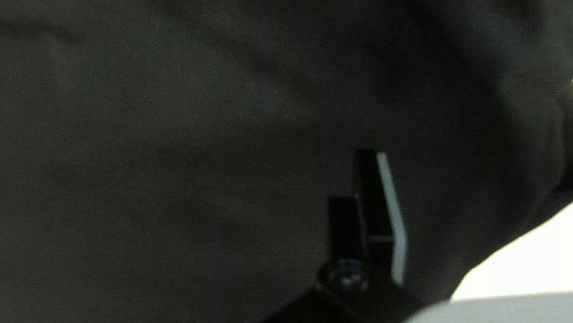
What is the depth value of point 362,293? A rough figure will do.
97 millimeters.
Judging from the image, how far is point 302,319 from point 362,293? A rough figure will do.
About 12 millimeters, straight-line.
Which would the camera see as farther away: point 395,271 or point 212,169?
It's point 212,169.
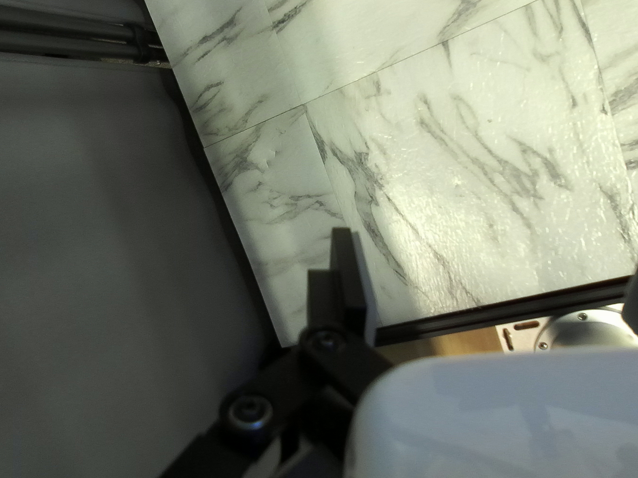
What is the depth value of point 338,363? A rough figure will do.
96 millimeters.
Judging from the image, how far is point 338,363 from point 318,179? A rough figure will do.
About 544 millimeters, straight-line.
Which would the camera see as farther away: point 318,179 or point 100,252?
It's point 318,179.
